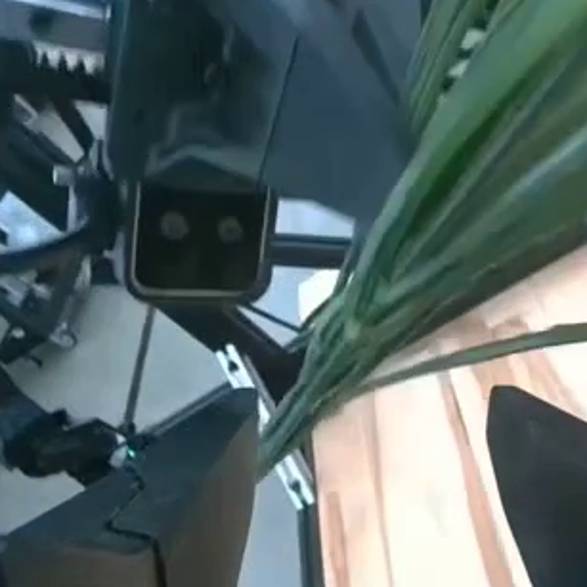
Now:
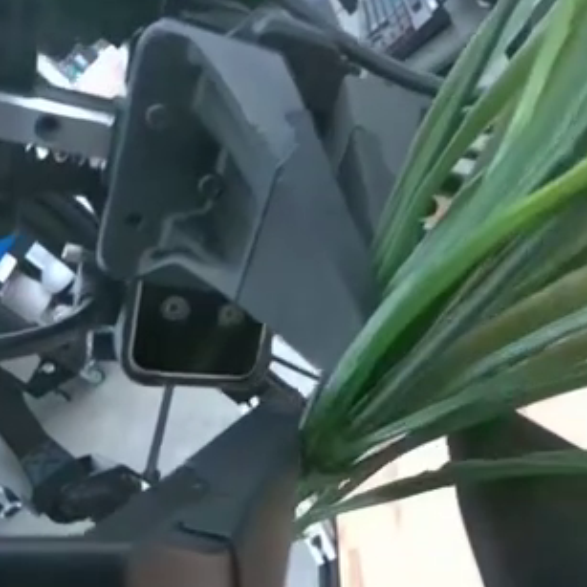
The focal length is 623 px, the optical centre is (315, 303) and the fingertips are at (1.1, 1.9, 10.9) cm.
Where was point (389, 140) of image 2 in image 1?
[395, 12]
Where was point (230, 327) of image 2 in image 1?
[229, 244]
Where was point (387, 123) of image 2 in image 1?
out of view
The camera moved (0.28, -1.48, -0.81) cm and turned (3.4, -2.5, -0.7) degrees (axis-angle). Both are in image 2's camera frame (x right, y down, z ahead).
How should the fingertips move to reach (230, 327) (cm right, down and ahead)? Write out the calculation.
Same point in image 1: (229, 244)
Lens distortion: small
With the camera's turn undone = (229, 244) rotated by (-3.4, 2.5, 0.7) degrees = (257, 280)
Disparity in y = 280 − 327 = -47 px
Pixels from centre = 280 − 303 = -23 px
Depth = (focal length × move down − pixels from centre × move ahead) ÷ disparity = (623 × (-1.48) − (-23) × (-0.81)) ÷ (-47) = (-922.04 − 18.63) ÷ (-47) = -940.67 ÷ (-47) = 20.0 cm
Right of the camera = (x − centre x) × depth ÷ focal length = (230 − 315) × 20.0 ÷ 623 = -2.7 cm
Down from the camera = (y − centre y) × depth ÷ focal length = (327 − 303) × 20.0 ÷ 623 = 0.8 cm
From the fingertips = (right, down, depth) − fingertips = (-2.7, 0.8, 20.0) − (1.1, 1.9, 10.9) = (-3.8, -1.1, 9.1) cm
Between the fingers? no
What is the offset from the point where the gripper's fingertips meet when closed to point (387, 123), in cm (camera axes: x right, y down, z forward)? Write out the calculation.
Same point in image 1: out of view, so can't triangulate
Depth ≈ 12.2 cm
Right of the camera = (x − centre x) × depth ÷ focal length = (387 − 315) × 12.2 ÷ 623 = 1.4 cm
Down from the camera = (y − centre y) × depth ÷ focal length = (123 − 303) × 12.2 ÷ 623 = -3.5 cm
From the fingertips = (right, down, depth) − fingertips = (1.4, -3.5, 12.2) − (1.1, 1.9, 10.9) = (0.3, -5.4, 1.3) cm
Between the fingers? no
